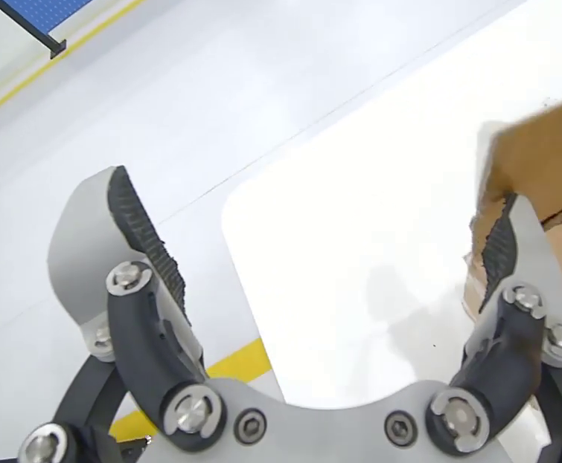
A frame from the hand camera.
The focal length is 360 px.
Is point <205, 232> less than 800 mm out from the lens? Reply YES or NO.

NO.

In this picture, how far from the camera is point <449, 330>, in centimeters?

Approx. 31.1 cm.

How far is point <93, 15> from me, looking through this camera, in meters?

Approx. 2.251 m.

